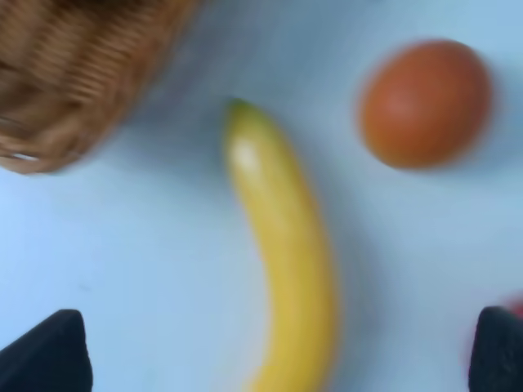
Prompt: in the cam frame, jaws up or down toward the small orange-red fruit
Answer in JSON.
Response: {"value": "up"}

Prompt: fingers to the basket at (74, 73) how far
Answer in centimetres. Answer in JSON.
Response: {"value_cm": 20.9}

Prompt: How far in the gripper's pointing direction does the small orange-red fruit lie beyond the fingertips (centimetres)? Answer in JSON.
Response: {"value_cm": 12.1}

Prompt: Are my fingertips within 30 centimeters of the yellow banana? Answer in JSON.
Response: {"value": true}

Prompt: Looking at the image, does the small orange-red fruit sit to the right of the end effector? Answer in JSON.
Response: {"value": true}

